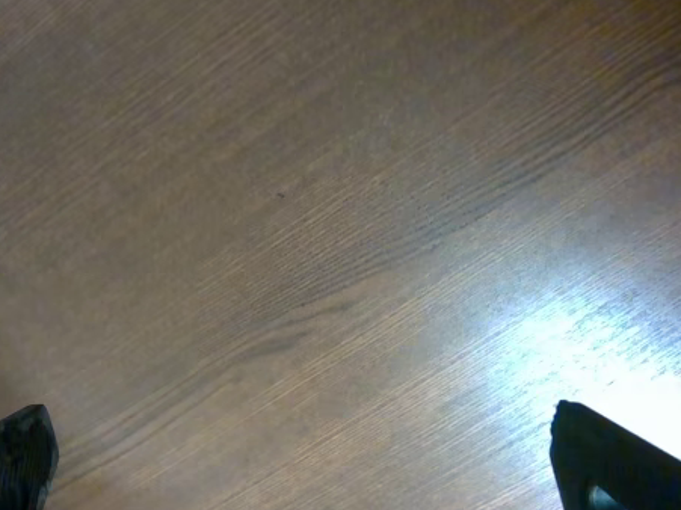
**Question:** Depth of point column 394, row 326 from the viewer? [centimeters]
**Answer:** Approx. 35 cm.

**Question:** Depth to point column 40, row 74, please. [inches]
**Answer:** Approx. 12 in.

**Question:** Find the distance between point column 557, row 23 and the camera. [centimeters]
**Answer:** Approx. 34 cm.

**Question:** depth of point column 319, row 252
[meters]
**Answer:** Approx. 0.34 m.

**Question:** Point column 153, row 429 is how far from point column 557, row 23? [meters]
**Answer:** Approx. 0.40 m.

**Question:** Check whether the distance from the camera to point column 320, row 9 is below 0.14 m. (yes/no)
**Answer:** No.

